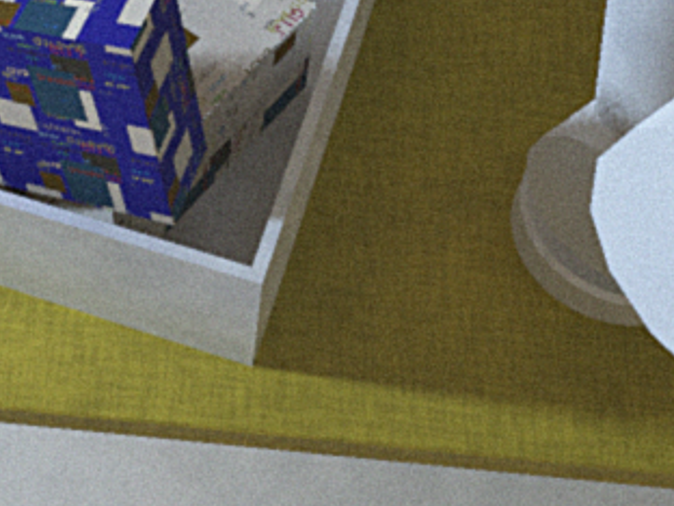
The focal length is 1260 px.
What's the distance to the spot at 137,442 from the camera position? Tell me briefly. I'd say 154.3 cm.
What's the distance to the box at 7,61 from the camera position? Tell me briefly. I'd say 64.7 cm.
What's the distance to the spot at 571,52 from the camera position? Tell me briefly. I'd say 96.0 cm.
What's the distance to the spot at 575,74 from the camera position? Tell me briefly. I'd say 95.1 cm.
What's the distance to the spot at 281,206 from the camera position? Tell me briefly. I'd say 73.7 cm.
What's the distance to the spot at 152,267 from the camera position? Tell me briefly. I'd say 73.3 cm.
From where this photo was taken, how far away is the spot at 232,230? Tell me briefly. Maybe 85.8 cm.
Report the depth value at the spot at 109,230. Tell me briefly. Close to 71.7 cm.
